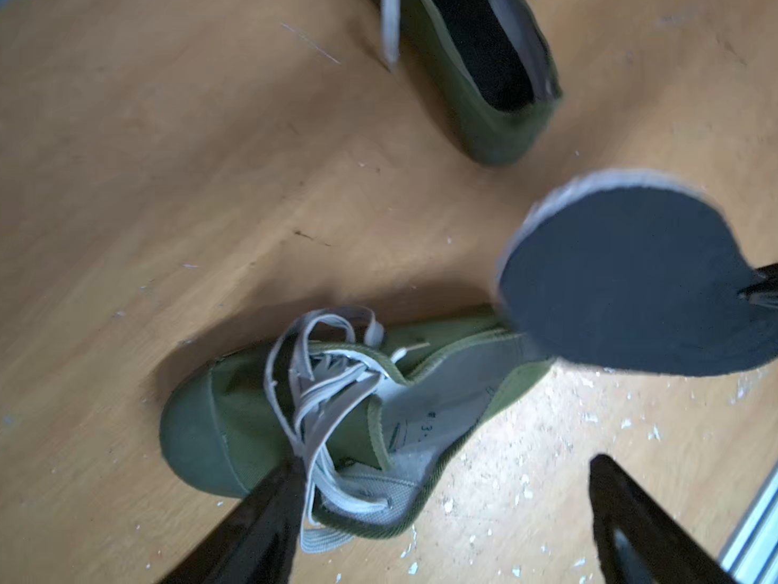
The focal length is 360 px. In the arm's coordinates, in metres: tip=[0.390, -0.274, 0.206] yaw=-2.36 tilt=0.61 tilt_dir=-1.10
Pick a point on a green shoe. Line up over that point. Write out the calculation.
Green shoe: pixel (378, 403)
Where the gripper would land: (393, 384)
Gap right in the image ≈ -0.008 m
Gap up in the image ≈ -0.009 m
Image right, in the arm's axes = (cos(yaw), sin(yaw)) = (cos(-2.36), sin(-2.36)) = (-0.710, -0.704)
Image up, in the arm's axes = (-sin(yaw), cos(yaw)) = (0.704, -0.710)
Move = gap right · image right + gap up · image up = -0.008 · (-0.710, -0.704) + (-0.009) · (0.704, -0.710) = (-0.001, 0.012) m
Target = tip + move = (0.390, -0.274) + (-0.001, 0.012) = (0.389, -0.262) m
Distance to move = √((-0.001)² + 0.012²) = 0.012 m
Lined up already (within 0.02 m)? 0.012 < 0.02, so yes
